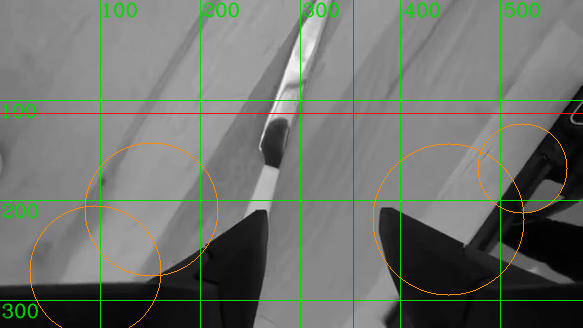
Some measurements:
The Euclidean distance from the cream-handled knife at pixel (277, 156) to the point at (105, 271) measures 12.8 centimetres.
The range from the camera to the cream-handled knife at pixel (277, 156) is 18.0 centimetres.
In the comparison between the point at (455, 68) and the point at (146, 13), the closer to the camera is the point at (146, 13).
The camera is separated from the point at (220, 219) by 18.4 centimetres.
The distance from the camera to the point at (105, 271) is 18.1 centimetres.
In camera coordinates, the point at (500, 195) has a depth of 20.6 centimetres.
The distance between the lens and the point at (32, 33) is 15.4 centimetres.
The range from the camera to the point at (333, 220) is 19.4 centimetres.
